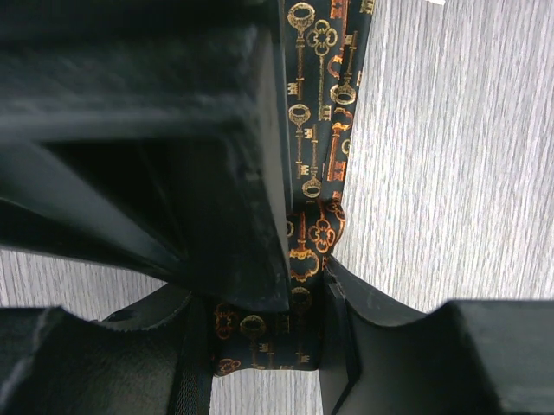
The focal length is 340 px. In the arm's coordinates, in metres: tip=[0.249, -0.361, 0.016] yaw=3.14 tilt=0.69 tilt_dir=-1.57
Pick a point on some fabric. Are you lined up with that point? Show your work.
Fabric: at (325, 32)
Spot straight below the gripper: (270, 250)
Gap right in the picture ≈ 0.017 m
Gap up in the picture ≈ 0.078 m
Picture right, in the arm's axes = (cos(yaw), sin(yaw)) = (cos(3.14), sin(3.14)) = (-1.000, 0.002)
Picture up, in the arm's axes = (-sin(yaw), cos(yaw)) = (-0.002, -1.000)
Move = gap right * picture right + gap up * picture up = 0.017 * (-1.000, 0.002) + 0.078 * (-0.002, -1.000) = (-0.017, -0.078) m
Target = tip + move = (0.249, -0.361) + (-0.017, -0.078) = (0.232, -0.439) m
Distance to move = sqrt((-0.017)^2 + (-0.078)^2) = 0.080 m
Lined up (within 0.02 m)? 0.080 >= 0.02, so no
